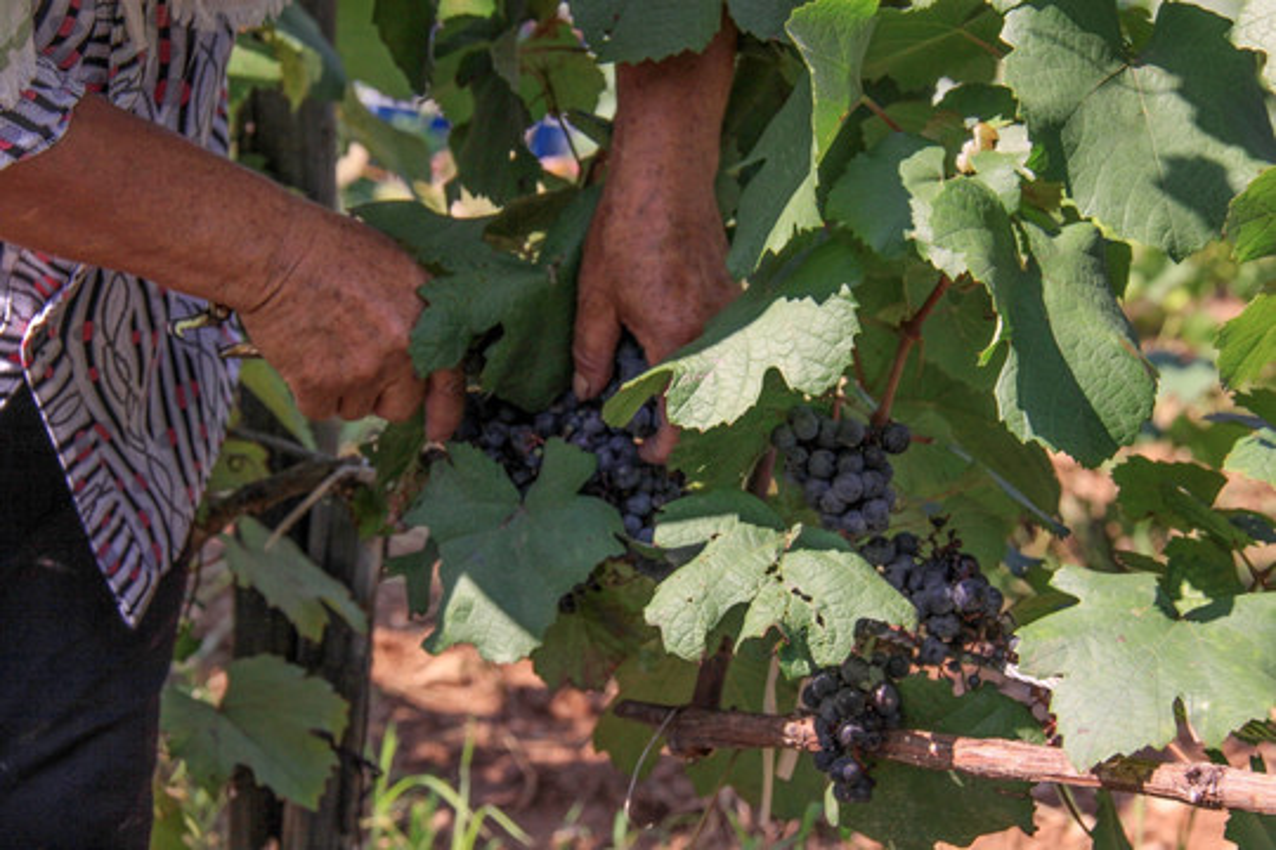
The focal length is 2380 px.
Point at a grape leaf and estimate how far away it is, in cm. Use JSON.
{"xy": [1050, 327], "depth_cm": 114.7}
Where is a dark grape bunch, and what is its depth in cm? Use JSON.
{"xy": [587, 435], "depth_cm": 130.6}
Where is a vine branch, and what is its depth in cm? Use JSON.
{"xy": [270, 494], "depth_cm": 170.4}
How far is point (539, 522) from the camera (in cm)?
126.6
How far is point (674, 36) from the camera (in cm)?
127.9
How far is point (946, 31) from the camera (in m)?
1.255
